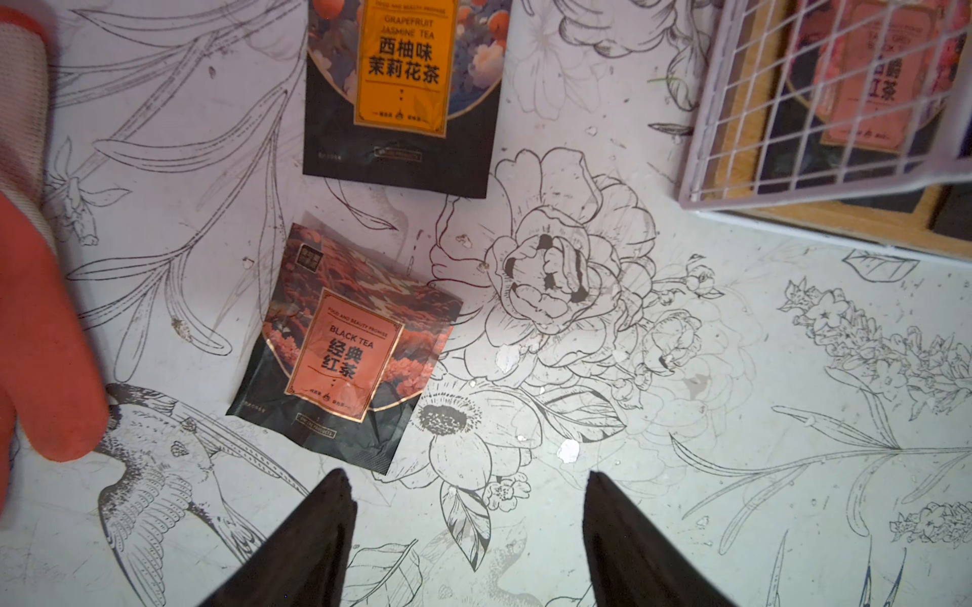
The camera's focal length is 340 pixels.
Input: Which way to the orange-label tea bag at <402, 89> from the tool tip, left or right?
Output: left
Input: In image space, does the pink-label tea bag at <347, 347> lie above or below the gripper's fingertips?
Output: above
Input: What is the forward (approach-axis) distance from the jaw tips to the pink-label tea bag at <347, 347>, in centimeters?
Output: 6.2 centimeters
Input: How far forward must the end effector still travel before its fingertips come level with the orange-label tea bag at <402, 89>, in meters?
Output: 0.094 meters
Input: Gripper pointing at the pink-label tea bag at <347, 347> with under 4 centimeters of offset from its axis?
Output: no
